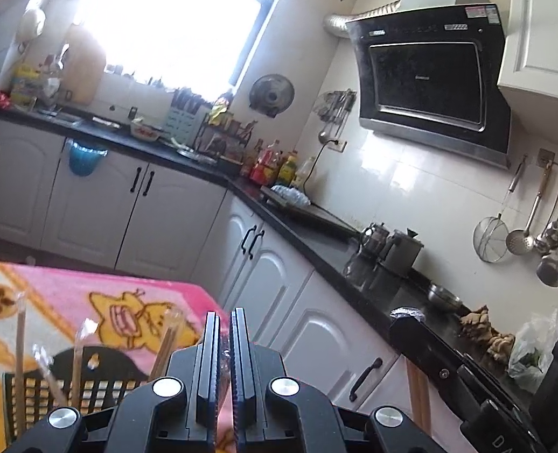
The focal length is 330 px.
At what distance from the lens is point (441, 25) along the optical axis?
99.3cm

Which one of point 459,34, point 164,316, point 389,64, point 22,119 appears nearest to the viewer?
point 164,316

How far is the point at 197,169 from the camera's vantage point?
1.545 metres

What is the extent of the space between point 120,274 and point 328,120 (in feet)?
5.099

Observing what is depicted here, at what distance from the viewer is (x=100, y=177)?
1339 millimetres

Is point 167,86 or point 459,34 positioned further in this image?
point 167,86

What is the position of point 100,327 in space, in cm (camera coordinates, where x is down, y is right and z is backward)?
(17.1, -29.5, -48.3)

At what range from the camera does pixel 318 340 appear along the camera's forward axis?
862 millimetres

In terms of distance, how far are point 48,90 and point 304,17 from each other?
5.704 ft

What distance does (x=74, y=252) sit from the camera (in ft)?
4.619

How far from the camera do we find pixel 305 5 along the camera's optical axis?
2.010 m

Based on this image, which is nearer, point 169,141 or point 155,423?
point 155,423

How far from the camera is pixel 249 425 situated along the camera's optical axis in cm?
6.9

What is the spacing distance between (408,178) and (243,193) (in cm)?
76.3

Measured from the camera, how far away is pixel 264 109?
83.03 inches

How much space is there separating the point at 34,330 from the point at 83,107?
169.8 centimetres

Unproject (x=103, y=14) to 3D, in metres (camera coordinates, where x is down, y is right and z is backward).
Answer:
(-1.371, -1.015, -1.557)

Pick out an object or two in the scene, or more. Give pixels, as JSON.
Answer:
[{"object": "black countertop", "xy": [320, 245]}]
